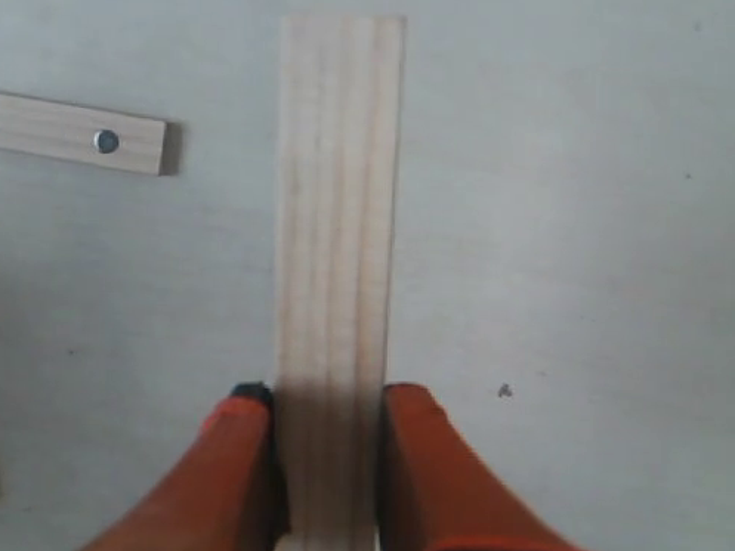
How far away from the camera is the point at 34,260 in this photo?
0.779 feet

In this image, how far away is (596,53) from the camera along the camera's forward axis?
224 millimetres

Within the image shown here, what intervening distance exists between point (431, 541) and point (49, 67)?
8.15 inches

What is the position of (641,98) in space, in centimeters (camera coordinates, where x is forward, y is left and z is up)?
(22.6, -8.3, 5.4)

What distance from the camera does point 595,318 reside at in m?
0.240

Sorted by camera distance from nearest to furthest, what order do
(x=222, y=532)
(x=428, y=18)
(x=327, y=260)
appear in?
(x=222, y=532)
(x=327, y=260)
(x=428, y=18)

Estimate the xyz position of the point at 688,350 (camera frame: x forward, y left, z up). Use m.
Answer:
(0.242, -0.103, -0.024)

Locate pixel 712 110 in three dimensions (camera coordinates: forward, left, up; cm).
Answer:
(22.7, -10.5, 5.1)

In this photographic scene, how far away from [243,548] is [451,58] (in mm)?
182

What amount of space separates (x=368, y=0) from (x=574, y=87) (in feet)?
0.225

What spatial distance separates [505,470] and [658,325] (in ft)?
0.226

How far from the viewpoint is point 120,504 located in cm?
25.5

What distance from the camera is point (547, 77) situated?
0.738 feet

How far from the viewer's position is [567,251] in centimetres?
23.6

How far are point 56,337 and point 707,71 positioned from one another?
22.3 cm

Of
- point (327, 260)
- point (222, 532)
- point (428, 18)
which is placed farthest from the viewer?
point (428, 18)

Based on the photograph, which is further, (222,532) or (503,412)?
(503,412)

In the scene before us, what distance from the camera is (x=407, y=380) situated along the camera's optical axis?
0.245 m

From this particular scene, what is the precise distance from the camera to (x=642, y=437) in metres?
0.248

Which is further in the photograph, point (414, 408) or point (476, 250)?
point (476, 250)

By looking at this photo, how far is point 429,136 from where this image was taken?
9.00 inches

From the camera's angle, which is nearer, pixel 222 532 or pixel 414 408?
pixel 222 532

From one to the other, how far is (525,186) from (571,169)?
15mm
